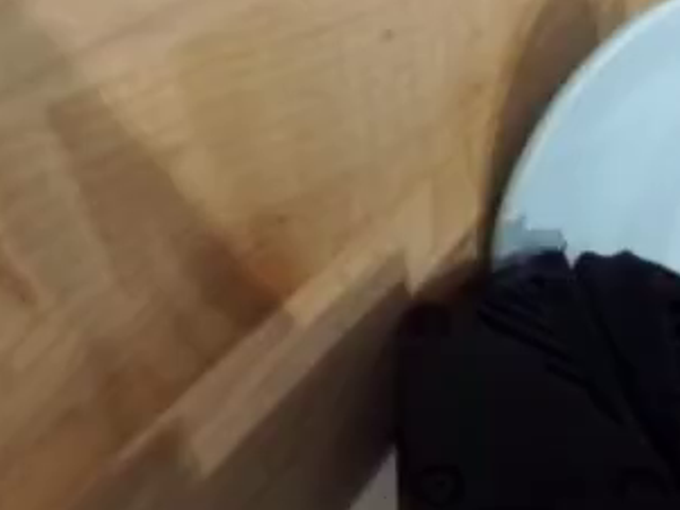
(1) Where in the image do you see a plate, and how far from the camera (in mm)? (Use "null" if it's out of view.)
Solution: [674, 134], 196 mm
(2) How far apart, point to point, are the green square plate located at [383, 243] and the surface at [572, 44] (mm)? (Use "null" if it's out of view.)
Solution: null
